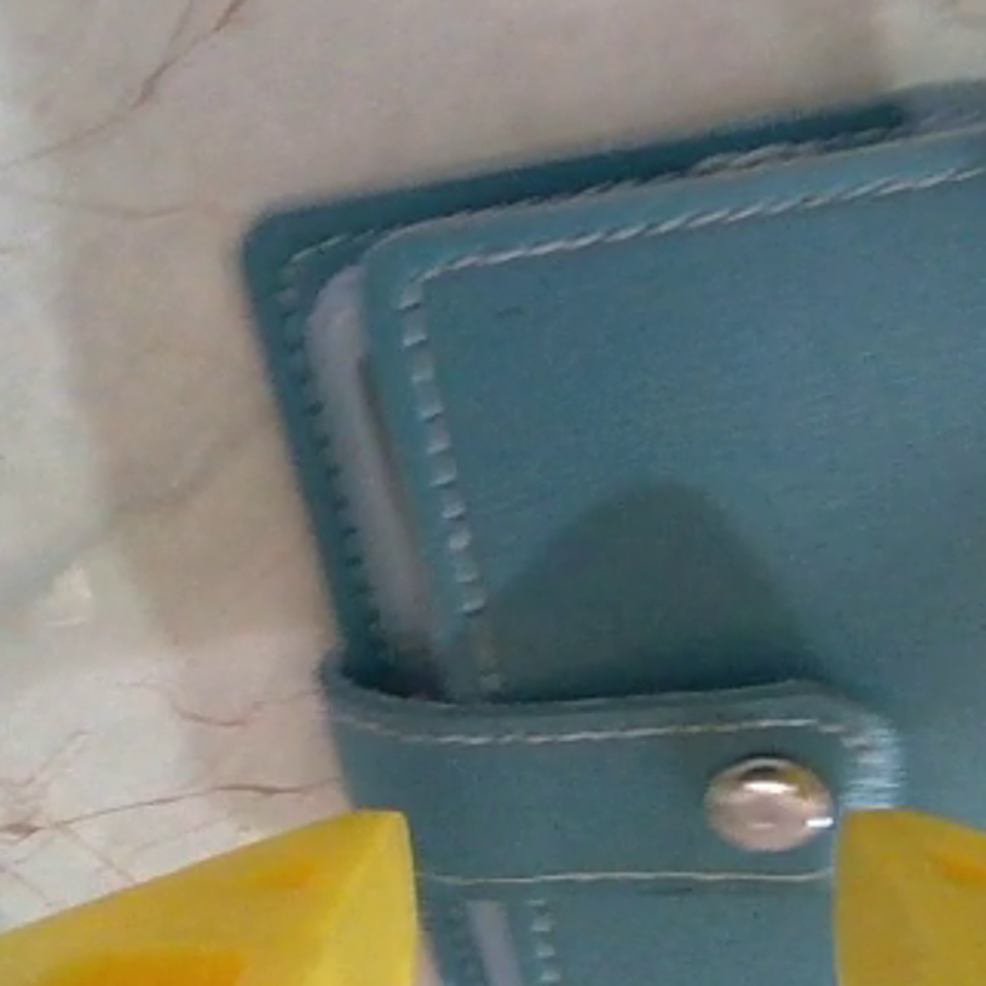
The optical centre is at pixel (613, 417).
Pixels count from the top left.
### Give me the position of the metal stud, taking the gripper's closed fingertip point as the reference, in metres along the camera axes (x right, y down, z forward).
(0.012, -0.003, 0.008)

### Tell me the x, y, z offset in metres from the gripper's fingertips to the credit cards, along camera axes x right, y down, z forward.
(-0.022, -0.030, 0.006)

